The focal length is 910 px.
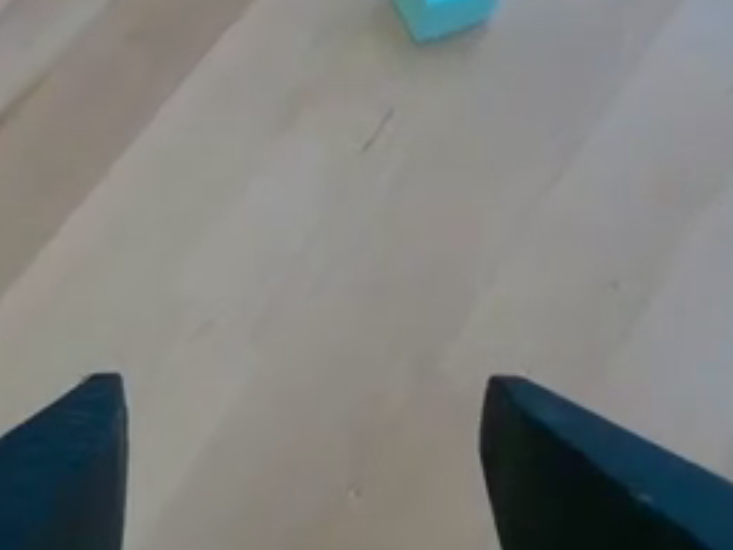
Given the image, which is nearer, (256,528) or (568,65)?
(256,528)

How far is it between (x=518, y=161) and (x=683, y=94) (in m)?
0.07

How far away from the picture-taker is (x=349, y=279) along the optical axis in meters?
0.34

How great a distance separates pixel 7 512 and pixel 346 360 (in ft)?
0.85

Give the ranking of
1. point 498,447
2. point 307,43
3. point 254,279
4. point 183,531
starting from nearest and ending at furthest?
point 498,447
point 183,531
point 254,279
point 307,43

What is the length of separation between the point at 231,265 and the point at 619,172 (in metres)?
0.15

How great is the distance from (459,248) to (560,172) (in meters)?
0.05

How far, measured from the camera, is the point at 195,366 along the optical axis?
32.0 cm

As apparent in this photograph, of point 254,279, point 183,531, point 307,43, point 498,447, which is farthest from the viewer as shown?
point 307,43

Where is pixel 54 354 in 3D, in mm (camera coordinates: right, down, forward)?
(-112, 29, 314)

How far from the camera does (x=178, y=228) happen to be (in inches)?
13.22

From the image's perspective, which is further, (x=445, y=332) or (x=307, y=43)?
(x=307, y=43)

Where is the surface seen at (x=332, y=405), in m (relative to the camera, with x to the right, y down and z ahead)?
(-0.013, 0.046, 0.321)

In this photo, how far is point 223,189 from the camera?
343mm

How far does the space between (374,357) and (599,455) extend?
0.24 meters

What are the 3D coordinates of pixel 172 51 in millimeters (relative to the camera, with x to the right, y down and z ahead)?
(-79, -90, 360)

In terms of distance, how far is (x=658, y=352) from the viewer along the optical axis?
1.123 ft

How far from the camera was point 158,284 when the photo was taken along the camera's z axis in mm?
328

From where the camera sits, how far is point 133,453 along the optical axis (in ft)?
1.01

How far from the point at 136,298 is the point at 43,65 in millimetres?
108

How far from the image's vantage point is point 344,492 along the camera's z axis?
312 mm

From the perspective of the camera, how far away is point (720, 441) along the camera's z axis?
33.4cm

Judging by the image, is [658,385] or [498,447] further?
[658,385]
